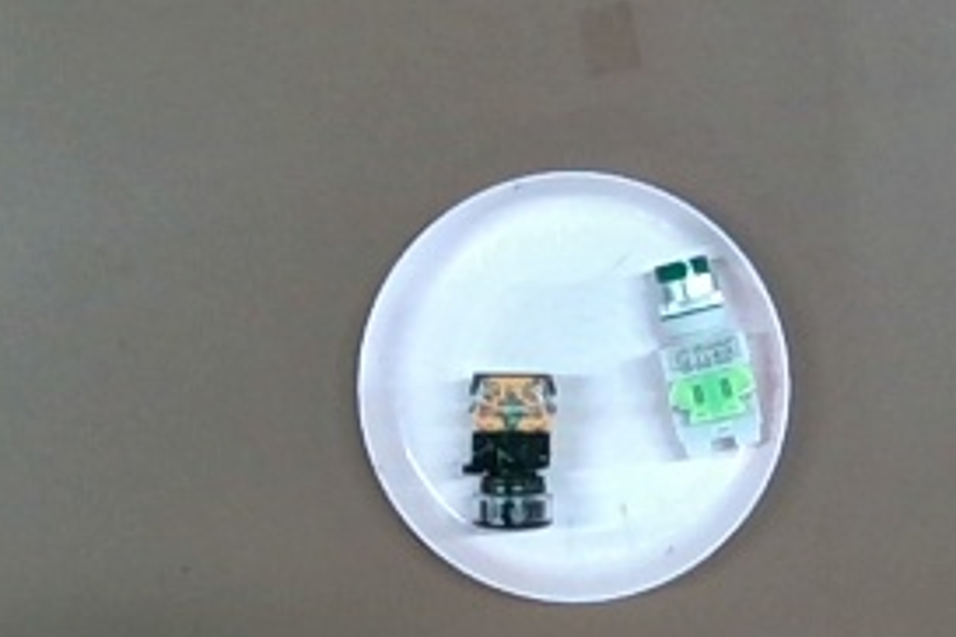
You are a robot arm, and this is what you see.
The width across the plate at (534, 278) works out to 7 inches.
distance from the plate at (534, 278) to the green component at (712, 393) is roughly 4 inches
The camera is separated from the plate at (534, 278) by 23 inches.
The distance from the camera to the green component at (712, 393) is 22 inches.
